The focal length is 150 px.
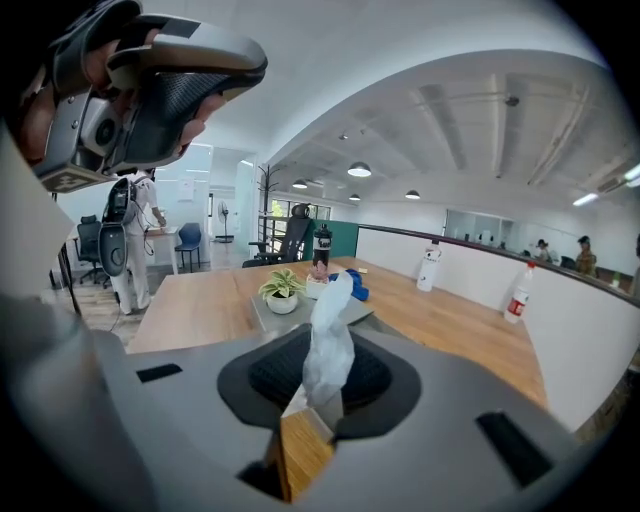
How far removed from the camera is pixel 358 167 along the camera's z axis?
2879 millimetres

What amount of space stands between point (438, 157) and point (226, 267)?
646.4 cm

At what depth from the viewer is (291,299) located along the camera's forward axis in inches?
11.14

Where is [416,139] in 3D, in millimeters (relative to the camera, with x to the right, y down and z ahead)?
(2573, -3059, 3081)

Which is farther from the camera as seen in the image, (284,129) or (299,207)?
(284,129)

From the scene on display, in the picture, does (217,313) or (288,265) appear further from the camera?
(288,265)

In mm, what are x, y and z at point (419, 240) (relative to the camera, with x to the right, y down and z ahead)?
(485, -62, 664)

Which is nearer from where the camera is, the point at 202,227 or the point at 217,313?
the point at 217,313

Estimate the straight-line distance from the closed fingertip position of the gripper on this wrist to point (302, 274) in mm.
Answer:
540

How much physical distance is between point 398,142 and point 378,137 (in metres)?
0.685

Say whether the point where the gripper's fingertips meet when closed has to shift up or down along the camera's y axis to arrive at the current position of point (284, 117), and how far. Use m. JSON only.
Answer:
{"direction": "up", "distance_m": 2.556}

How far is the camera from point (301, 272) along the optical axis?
2.170 feet

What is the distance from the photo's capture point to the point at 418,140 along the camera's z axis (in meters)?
3.103

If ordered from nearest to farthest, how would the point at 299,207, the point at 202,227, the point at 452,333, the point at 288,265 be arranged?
the point at 452,333 < the point at 288,265 < the point at 299,207 < the point at 202,227

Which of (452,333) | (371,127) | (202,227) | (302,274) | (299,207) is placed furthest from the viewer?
(371,127)

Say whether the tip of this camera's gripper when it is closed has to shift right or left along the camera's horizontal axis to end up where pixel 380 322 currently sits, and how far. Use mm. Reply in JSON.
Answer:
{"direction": "right", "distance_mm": 142}

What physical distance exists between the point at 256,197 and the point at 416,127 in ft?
13.535

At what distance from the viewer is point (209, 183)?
7.936 ft

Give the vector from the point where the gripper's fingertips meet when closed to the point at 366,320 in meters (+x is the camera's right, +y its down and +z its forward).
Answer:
(0.116, 0.108, 0.228)

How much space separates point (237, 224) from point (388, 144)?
4.734 meters

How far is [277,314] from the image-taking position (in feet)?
0.942

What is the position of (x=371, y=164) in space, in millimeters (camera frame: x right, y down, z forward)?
(1940, -3395, 5137)

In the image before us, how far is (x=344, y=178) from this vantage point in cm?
631.2

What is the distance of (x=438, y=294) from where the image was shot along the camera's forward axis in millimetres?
529

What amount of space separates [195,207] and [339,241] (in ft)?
9.608

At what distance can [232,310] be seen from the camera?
0.346 meters

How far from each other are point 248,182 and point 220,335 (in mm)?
3566
